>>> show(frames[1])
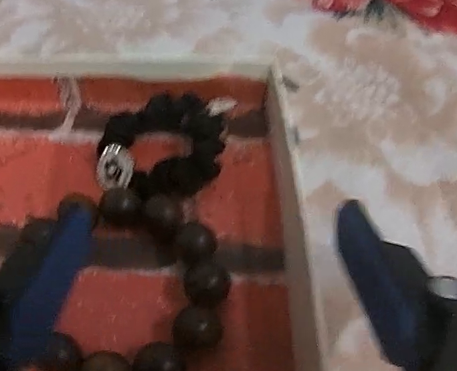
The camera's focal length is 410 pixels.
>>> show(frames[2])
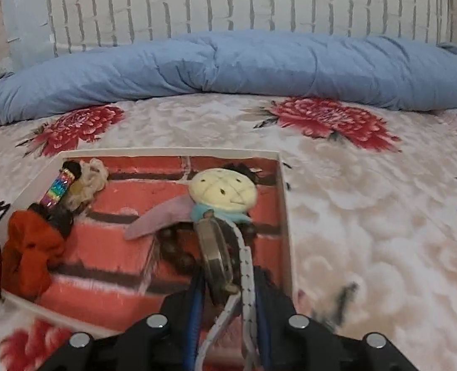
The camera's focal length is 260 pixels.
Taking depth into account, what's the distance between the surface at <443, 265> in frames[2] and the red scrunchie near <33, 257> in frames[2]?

39.6 cm

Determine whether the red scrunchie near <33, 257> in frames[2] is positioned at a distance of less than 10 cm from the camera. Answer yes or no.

no

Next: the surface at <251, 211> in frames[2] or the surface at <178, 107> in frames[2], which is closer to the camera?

the surface at <251, 211> in frames[2]

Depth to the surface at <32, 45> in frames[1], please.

27.1 cm

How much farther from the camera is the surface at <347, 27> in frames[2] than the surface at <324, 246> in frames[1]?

63.3 cm

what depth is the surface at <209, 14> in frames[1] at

29.5 cm

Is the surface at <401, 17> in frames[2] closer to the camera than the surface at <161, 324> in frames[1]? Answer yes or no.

no

